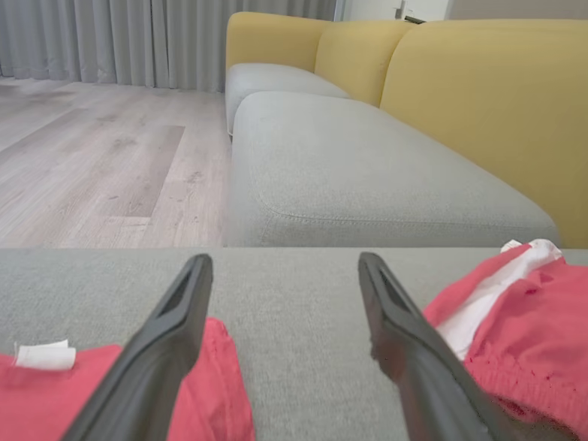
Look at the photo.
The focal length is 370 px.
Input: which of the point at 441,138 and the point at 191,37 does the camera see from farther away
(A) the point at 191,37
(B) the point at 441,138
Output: (A)
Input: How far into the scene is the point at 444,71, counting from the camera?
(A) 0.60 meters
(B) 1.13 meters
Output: (B)
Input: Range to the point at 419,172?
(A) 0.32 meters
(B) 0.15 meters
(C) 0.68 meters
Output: (C)
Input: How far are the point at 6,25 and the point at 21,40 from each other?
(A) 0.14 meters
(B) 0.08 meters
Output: (A)
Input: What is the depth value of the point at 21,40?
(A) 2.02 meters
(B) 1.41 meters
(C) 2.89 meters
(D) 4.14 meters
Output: (C)
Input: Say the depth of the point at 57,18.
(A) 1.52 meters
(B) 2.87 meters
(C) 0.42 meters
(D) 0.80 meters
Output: (B)
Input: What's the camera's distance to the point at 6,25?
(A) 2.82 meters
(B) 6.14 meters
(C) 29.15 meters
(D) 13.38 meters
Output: (A)
